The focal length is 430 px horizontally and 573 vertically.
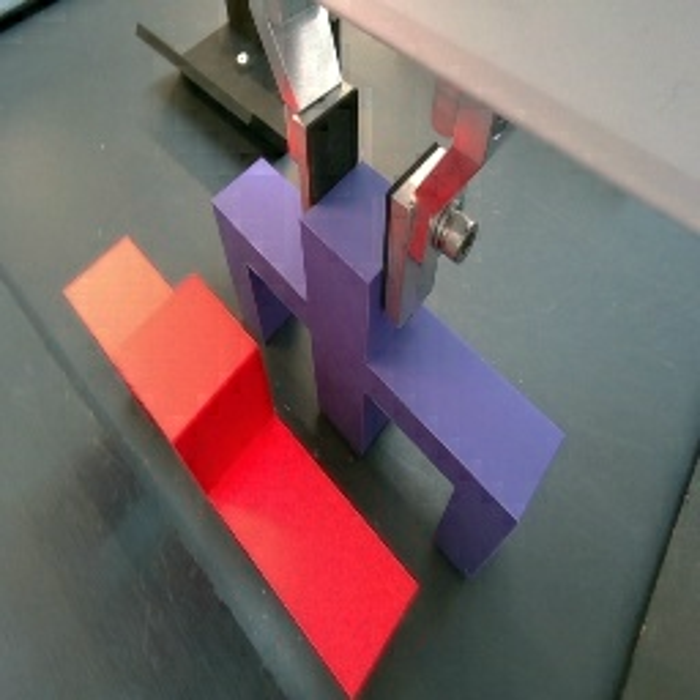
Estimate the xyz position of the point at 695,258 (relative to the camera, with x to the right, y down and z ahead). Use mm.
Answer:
(220, -43, 263)

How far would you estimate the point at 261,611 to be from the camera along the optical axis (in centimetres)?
18.5

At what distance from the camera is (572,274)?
258 mm

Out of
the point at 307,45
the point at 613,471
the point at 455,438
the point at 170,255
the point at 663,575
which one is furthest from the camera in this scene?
the point at 170,255

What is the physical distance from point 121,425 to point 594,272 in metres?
0.279

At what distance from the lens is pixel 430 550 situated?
0.195m

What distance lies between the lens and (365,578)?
12.6 cm

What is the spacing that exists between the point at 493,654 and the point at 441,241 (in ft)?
0.451

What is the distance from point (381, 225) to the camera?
0.146 meters

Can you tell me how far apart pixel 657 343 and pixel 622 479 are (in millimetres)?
72

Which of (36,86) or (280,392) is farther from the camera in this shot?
(36,86)

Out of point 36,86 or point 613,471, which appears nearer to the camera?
point 613,471

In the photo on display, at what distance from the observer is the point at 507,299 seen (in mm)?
251

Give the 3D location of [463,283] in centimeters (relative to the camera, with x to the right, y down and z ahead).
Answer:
(7.3, -3.0, 25.5)

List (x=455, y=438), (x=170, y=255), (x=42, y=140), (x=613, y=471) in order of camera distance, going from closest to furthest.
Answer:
(x=455, y=438), (x=613, y=471), (x=170, y=255), (x=42, y=140)

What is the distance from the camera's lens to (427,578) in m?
0.190

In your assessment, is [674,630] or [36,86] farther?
[36,86]

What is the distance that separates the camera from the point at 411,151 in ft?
0.990

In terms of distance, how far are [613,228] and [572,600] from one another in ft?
0.596

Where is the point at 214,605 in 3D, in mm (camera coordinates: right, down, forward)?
(-52, 78, 172)

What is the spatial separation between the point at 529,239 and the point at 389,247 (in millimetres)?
176

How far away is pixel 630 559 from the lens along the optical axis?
7.61 inches

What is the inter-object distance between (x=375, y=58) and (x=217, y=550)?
0.992ft
